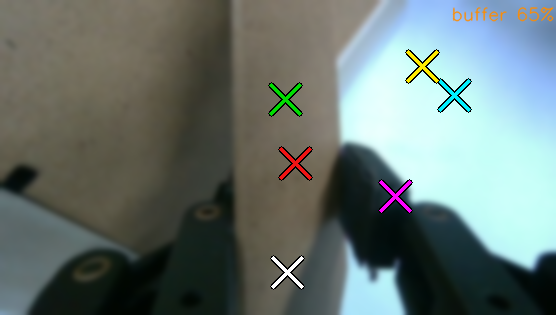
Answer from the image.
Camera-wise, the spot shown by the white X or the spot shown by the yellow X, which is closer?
the spot shown by the white X
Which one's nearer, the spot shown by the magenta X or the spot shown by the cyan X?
the spot shown by the magenta X
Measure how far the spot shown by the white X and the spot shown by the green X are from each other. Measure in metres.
0.048 meters
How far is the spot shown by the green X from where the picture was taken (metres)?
0.082 meters
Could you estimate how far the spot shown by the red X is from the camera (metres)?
0.082 meters
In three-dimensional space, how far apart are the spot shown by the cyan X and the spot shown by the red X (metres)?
0.173 meters
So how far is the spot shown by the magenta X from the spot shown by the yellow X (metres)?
0.171 meters
